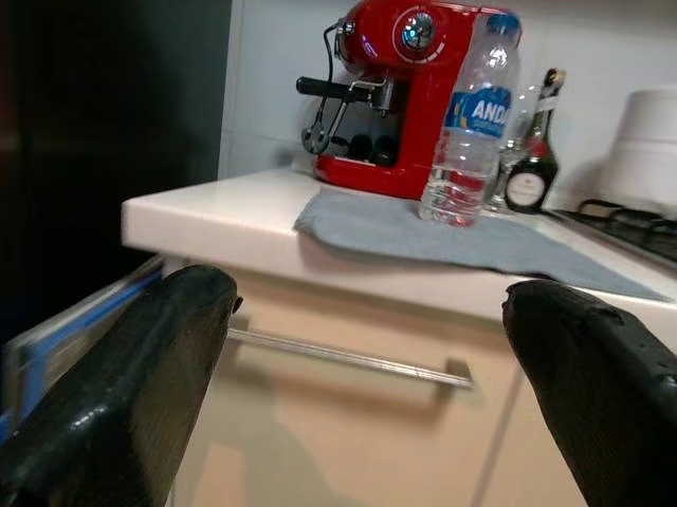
The nearer to the camera, of the counter at [232, 227] and the spot at [633, 124], is the counter at [232, 227].
The camera sees the spot at [645, 355] at a depth of 6 cm.
Looking through the camera, the spot at [665, 134] is about 58 cm away.
The camera sees the spot at [395, 60] at a depth of 59 cm.
The distance between the lens and the spot at [447, 263] is 29 cm.
The camera is separated from the spot at [245, 379] by 35 cm.
The distance from the camera to the spot at [489, 408] comes out to 33 cm.
A string stretched from the spot at [395, 60] to the counter at [232, 227] would measure 41 cm.
